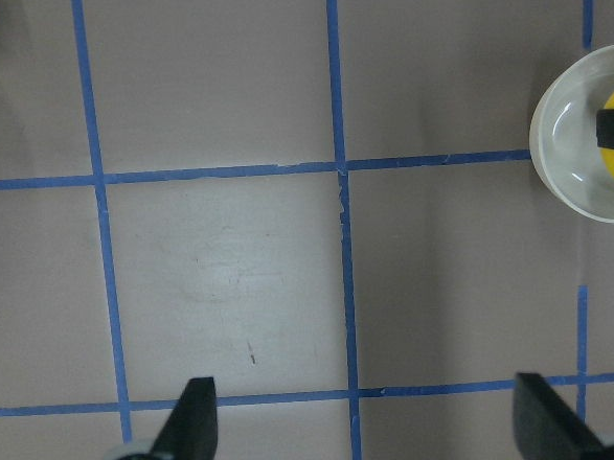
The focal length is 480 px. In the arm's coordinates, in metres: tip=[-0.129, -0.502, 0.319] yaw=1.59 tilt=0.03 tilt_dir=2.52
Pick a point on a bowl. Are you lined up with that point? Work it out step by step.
Bowl: pixel (568, 162)
Where the gripper would land: (332, 239)
Error right in the image ≈ 0.234 m
Error up in the image ≈ 0.074 m
Image right, in the arm's axes = (cos(yaw), sin(yaw)) = (cos(1.59), sin(1.59)) = (-0.019, 1.000)
Image up, in the arm's axes = (-sin(yaw), cos(yaw)) = (-1.000, -0.019)
Move = error right * image right + error up * image up = 0.234 * (-0.019, 1.000) + 0.074 * (-1.000, -0.019) = (-0.078, 0.233) m
New position = tip + move = (-0.129, -0.502) + (-0.078, 0.233) = (-0.207, -0.269) m
Distance to move = sqrt((-0.078)^2 + 0.233^2) = 0.246 m
Lined up (within 0.02 m)? 0.246 >= 0.02, so no
